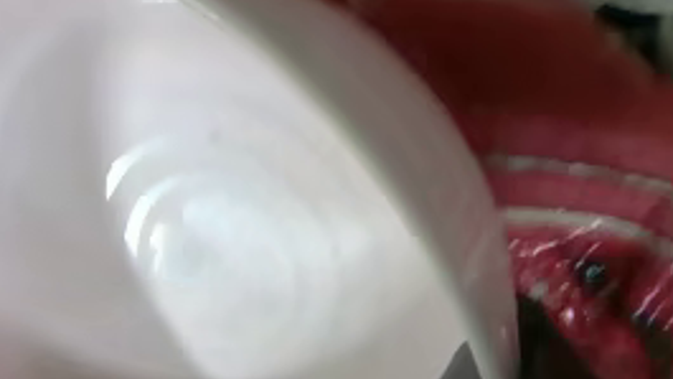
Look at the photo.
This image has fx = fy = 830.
Query: From the camera, how far is the spot at pixel (262, 141) in mm?
Result: 130 mm
Query: Could you estimate how far the spot at pixel (77, 141) is from the camera in mm?
Result: 140 mm
Query: Distance of the spot at pixel (242, 166) from camera < 260 mm? Return a boolean.
Result: true
Query: How far is the spot at pixel (250, 92) away from the spot at pixel (181, 372) in mm?
Result: 52 mm
Query: How far away does the spot at pixel (181, 372) sit from the point where this was shot in mm?
Result: 151 mm
